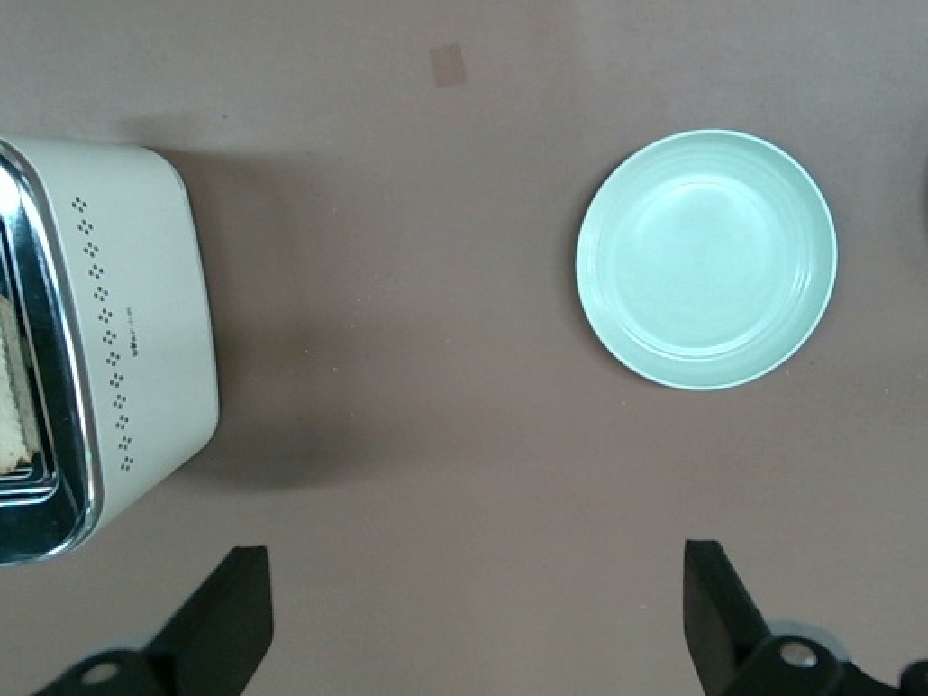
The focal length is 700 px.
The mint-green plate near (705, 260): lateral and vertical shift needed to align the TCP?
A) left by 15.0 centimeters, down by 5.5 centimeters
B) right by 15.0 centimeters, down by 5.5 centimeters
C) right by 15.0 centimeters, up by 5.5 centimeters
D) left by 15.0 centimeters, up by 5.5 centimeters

C) right by 15.0 centimeters, up by 5.5 centimeters

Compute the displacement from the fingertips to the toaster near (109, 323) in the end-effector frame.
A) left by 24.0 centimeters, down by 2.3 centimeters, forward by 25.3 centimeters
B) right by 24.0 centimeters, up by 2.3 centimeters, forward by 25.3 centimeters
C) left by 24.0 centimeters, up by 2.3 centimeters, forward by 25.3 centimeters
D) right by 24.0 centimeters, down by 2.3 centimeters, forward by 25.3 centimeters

C) left by 24.0 centimeters, up by 2.3 centimeters, forward by 25.3 centimeters

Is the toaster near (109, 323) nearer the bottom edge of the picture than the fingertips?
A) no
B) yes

A) no

